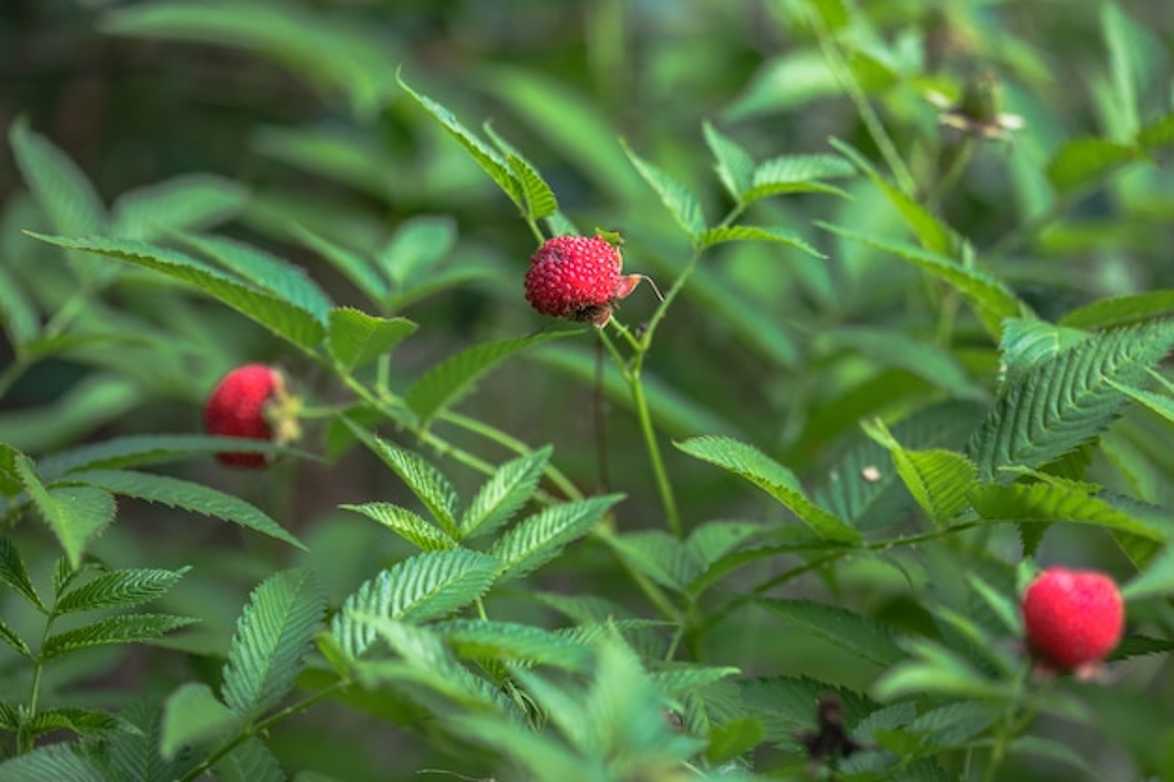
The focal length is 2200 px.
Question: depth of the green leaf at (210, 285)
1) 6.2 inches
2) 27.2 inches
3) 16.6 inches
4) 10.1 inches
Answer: 3

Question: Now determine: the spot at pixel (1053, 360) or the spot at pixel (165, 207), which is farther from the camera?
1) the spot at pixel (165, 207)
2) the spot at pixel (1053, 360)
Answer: 1

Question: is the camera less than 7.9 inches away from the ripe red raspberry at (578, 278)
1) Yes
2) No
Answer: 2

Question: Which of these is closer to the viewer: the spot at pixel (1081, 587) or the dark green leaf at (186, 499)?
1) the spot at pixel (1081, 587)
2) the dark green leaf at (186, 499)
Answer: 1

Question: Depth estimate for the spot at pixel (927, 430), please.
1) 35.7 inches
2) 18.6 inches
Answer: 2

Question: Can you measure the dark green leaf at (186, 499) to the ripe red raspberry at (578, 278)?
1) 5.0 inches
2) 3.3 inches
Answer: 2

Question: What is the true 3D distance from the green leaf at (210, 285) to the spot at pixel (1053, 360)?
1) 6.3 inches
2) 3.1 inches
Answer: 1

